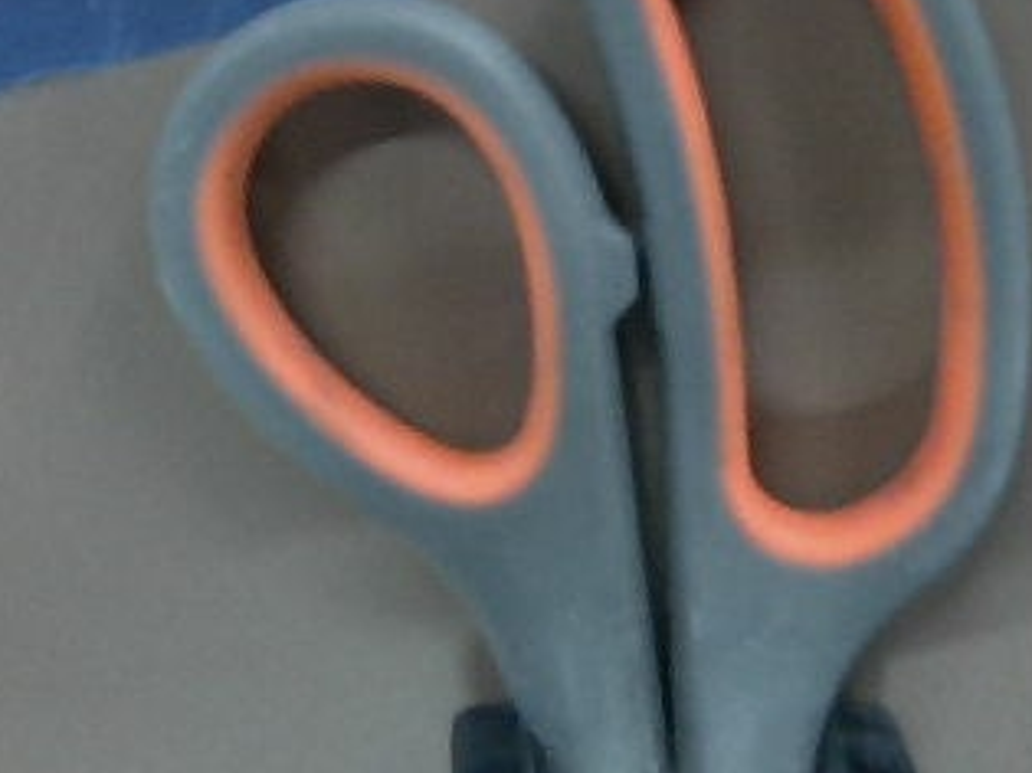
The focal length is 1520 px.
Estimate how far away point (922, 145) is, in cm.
14.6
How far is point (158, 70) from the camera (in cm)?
14.8
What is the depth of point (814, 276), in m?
0.149
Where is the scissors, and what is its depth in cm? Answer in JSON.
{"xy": [679, 745], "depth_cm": 14.8}
